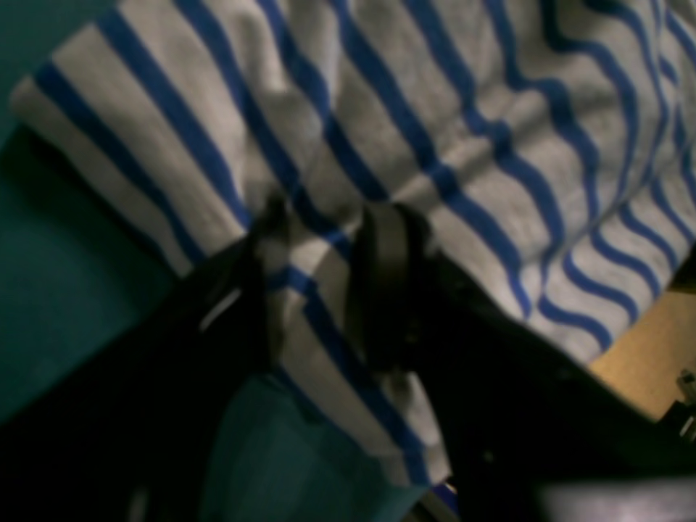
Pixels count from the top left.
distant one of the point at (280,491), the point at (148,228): point at (280,491)
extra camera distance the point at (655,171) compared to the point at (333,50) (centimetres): 5
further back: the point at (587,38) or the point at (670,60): point at (670,60)
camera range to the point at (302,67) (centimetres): 11
